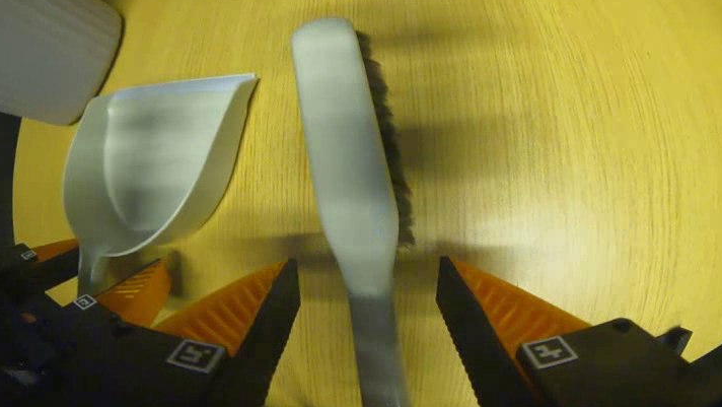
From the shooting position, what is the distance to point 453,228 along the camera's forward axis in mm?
183

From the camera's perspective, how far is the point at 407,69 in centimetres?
18.6

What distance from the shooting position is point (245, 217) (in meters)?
0.208

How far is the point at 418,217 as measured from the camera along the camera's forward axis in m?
0.187

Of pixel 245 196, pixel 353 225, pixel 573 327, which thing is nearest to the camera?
pixel 573 327

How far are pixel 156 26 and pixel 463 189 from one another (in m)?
0.324

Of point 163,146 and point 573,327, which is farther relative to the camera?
point 163,146

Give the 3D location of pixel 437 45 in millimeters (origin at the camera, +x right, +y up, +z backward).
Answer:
(51, 114, -182)

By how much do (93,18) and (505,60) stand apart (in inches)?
14.72

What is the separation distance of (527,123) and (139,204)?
11.40 inches

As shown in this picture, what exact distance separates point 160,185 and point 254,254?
96mm

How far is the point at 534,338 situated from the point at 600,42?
0.223m

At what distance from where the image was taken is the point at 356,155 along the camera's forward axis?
147 mm

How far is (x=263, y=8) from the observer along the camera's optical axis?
0.674 ft

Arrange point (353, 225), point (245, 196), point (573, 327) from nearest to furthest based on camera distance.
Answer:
1. point (573, 327)
2. point (353, 225)
3. point (245, 196)

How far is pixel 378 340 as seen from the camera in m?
0.147

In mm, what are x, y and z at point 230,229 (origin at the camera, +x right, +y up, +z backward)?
(-88, -23, -210)

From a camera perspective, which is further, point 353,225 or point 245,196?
point 245,196

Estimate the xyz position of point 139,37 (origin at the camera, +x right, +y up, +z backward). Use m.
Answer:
(-0.231, 0.181, -0.233)

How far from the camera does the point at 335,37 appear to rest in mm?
147

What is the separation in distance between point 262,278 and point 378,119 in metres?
0.123

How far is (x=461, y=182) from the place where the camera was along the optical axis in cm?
18.2

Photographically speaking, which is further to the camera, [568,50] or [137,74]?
[137,74]
